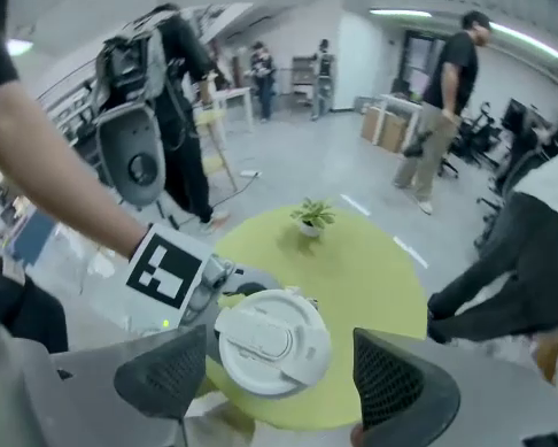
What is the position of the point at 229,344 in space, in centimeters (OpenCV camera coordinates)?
(-4.1, 9.6, 11.7)

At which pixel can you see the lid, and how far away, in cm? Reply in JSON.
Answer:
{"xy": [271, 340], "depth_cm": 11.5}

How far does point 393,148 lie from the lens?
218.6 cm

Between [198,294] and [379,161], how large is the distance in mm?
2512

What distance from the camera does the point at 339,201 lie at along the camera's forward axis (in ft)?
5.120

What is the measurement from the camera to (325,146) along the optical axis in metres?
2.367

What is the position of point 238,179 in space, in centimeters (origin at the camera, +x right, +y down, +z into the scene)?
(-45.1, -49.0, 190.6)

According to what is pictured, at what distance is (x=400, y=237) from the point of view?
4.078 ft

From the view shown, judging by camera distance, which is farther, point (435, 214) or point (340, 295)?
point (435, 214)

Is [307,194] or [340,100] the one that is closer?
[307,194]

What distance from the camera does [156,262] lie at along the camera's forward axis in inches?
5.26

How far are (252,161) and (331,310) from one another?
2145 millimetres

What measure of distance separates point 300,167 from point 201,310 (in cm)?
201.4

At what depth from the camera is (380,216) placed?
4.610ft

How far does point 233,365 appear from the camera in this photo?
4.12 inches

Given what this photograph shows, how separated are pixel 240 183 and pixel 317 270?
5.474 feet

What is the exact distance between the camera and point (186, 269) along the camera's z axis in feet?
0.483
